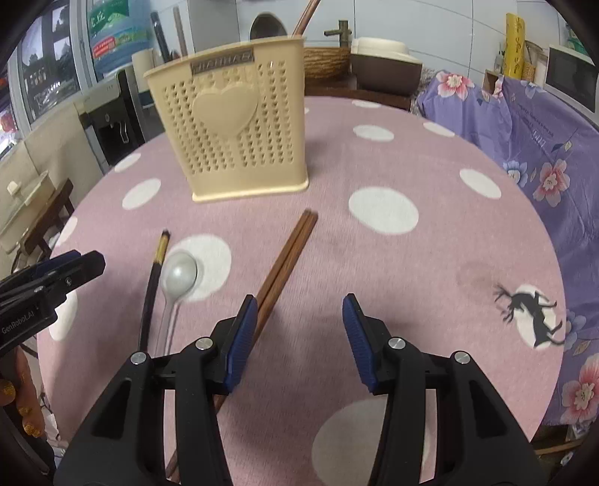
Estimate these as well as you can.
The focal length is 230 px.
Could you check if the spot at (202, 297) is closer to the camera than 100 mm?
no
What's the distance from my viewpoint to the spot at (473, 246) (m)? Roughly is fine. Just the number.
0.17
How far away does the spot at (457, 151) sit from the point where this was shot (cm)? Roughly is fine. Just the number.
31
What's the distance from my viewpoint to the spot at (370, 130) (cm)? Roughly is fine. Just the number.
35
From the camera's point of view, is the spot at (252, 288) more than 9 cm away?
yes
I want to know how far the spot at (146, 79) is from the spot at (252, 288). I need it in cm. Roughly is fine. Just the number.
20
